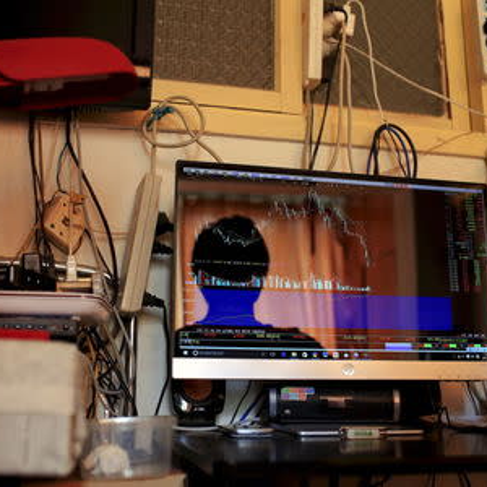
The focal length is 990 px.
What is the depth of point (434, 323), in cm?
165.9
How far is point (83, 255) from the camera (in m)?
1.71
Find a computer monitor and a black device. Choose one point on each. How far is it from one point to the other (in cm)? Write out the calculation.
Computer monitor: at (331, 278), depth ≈ 163.3 cm
Black device: at (353, 401), depth ≈ 159.3 cm
Gap in the image plane ≈ 19.9 cm
Depth gap = 163.3 - 159.3 = 4.0 cm
Straight-line distance = √(gap in the image plane² + depth gap²) = √(19.9² + 4.0²) = 20.3 cm
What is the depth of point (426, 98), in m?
2.06
